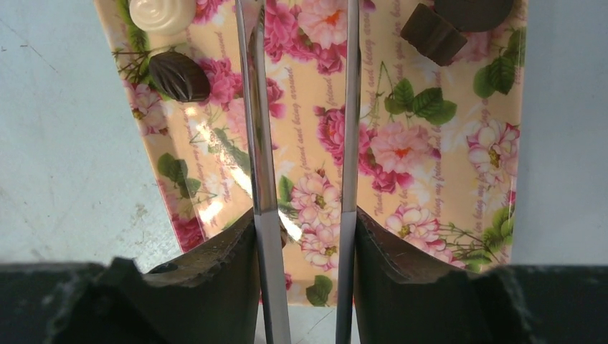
Going by the picture, should the floral tray at (442,112) be shifted left or right to make it more off-centre?
Options: left | right
Answer: right
In a list sorted by decreasing x-coordinate, would an object exactly at the image centre come before or after the floral tray at (442,112)?
Options: after | before
Answer: after
